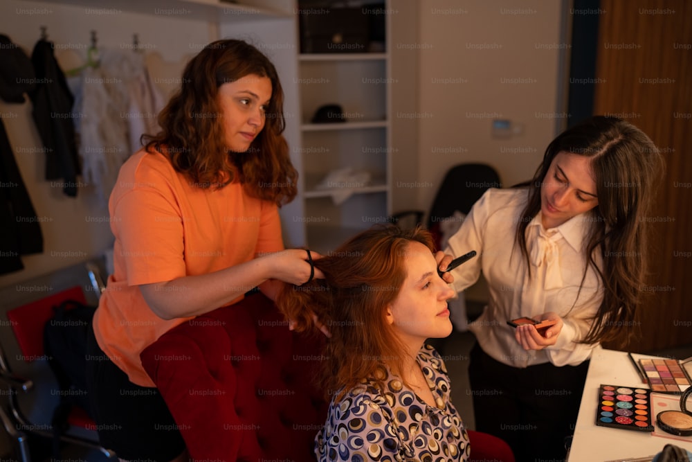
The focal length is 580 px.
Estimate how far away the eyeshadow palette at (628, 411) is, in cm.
133.5
